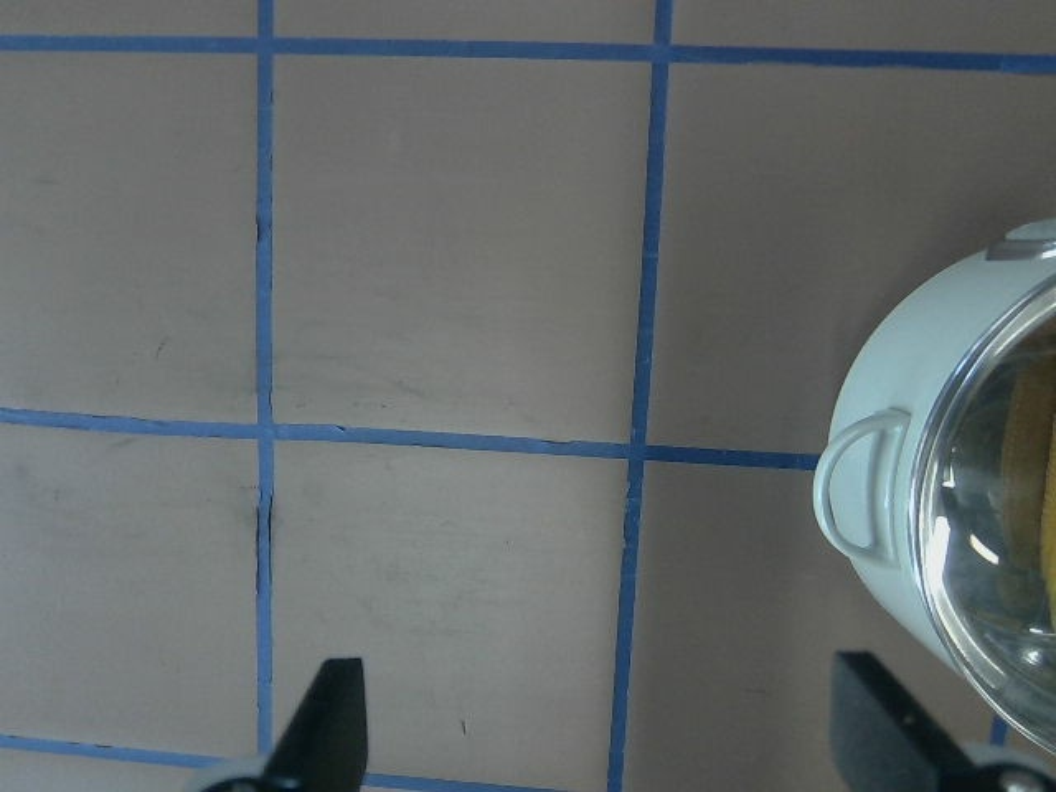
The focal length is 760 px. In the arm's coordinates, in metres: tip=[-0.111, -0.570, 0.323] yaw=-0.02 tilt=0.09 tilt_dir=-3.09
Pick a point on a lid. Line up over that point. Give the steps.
Lid: pixel (984, 495)
Going straight down, the gripper lands at: (597, 433)
Offset right in the picture ~ 0.219 m
Offset up in the picture ~ -0.029 m
Picture right, in the arm's axes = (cos(yaw), sin(yaw)) = (cos(-0.02), sin(-0.02)) = (1.000, -0.020)
Picture up, in the arm's axes = (-sin(yaw), cos(yaw)) = (0.020, 1.000)
Move = offset right * picture right + offset up * picture up = 0.219 * (1.000, -0.020) + (-0.029) * (0.020, 1.000) = (0.218, -0.033) m
New position = tip + move = (-0.111, -0.570) + (0.218, -0.033) = (0.107, -0.603) m
Length of the move = sqrt(0.218**2 + (-0.033)**2) = 0.220 m
Lined up already (within 0.02 m)? 0.220 >= 0.02, so no
